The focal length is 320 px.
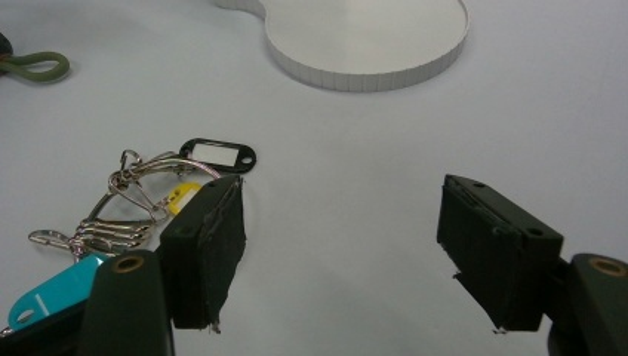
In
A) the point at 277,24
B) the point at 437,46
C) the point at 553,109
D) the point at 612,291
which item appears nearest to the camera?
the point at 612,291

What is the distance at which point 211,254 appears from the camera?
2.76 inches

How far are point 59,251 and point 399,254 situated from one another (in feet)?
0.609

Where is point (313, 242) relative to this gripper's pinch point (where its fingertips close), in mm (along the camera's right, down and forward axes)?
(-9, 28, 58)

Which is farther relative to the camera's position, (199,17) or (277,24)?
(199,17)

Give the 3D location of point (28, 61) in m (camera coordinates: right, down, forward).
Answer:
(-0.251, -0.102, 0.282)

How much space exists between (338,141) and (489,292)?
0.145 meters

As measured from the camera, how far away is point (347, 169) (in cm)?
19.6

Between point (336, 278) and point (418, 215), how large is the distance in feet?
0.184

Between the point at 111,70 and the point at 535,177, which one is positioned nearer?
the point at 535,177

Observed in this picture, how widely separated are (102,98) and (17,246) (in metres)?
0.125

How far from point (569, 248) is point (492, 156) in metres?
0.062

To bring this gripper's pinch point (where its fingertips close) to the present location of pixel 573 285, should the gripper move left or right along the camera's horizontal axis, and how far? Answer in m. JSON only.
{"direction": "right", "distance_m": 0.041}

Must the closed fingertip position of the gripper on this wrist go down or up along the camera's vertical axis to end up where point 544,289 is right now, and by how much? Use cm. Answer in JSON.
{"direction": "down", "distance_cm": 1.7}

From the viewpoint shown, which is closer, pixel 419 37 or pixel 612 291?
pixel 612 291

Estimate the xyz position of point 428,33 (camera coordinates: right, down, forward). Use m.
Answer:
(0.090, -0.112, 0.250)

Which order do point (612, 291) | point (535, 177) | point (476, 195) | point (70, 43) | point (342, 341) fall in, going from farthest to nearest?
point (70, 43) → point (535, 177) → point (342, 341) → point (476, 195) → point (612, 291)

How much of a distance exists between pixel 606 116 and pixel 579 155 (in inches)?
1.63

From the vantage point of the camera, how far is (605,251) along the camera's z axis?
6.15 inches

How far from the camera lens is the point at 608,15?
0.263 m

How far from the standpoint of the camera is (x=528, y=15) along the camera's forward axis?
273 millimetres

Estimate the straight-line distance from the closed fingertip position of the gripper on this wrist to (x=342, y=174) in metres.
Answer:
0.082

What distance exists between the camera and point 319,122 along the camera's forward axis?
22.0cm

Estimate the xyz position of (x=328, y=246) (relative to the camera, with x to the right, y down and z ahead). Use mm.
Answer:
(8, 36, 168)

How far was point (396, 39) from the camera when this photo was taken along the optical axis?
24.9 cm

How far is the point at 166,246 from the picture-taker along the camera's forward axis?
65 mm

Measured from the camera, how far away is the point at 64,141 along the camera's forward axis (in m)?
0.230
